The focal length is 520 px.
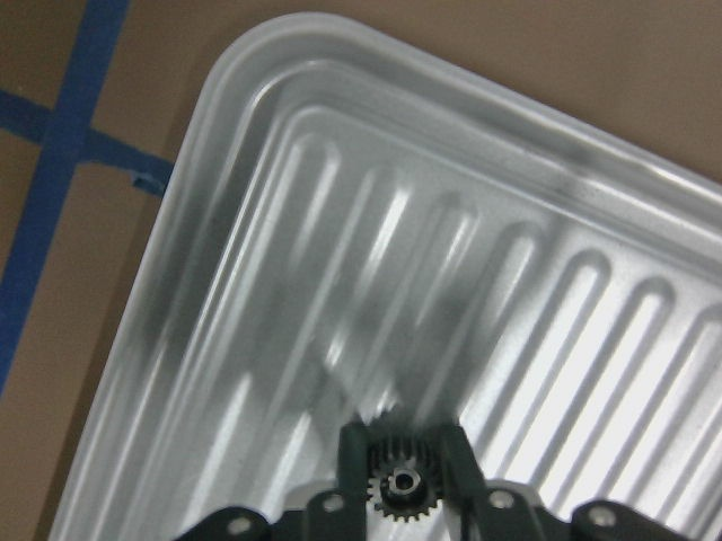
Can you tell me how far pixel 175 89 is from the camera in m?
0.14

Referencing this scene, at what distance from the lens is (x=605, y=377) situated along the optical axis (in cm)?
15.0

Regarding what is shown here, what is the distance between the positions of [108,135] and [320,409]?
0.10 meters

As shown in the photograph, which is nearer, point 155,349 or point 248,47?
point 248,47

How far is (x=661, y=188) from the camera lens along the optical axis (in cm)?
13.6

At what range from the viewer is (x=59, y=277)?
14.7cm

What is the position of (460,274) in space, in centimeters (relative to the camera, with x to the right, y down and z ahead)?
(2.7, 0.1, 14.4)

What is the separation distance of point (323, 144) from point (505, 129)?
0.155 feet

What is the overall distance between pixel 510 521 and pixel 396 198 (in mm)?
81

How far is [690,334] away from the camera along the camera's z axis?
14.7 centimetres

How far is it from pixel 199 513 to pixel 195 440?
24mm

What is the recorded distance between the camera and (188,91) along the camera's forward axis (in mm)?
137

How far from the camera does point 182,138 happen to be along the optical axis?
140 mm

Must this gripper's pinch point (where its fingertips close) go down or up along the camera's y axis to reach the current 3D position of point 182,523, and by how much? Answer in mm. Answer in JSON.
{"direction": "down", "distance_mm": 20}

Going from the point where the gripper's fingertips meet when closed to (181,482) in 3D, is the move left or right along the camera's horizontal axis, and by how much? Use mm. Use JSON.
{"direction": "left", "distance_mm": 66}

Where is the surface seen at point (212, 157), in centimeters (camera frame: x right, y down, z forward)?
(-3.9, -2.9, 13.5)

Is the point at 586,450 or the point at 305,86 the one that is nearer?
the point at 305,86

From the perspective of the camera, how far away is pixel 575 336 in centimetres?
14.8

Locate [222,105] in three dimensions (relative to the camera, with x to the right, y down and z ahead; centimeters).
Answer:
(-3.5, -4.1, 13.1)

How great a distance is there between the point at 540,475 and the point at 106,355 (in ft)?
0.43

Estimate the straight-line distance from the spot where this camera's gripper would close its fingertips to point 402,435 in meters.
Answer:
0.01

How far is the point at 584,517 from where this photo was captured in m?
0.10

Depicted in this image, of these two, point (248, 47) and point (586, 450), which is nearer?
point (248, 47)

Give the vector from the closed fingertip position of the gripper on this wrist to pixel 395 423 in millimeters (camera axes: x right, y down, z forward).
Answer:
(-2, -13, -7)

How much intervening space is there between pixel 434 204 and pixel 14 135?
0.11 meters
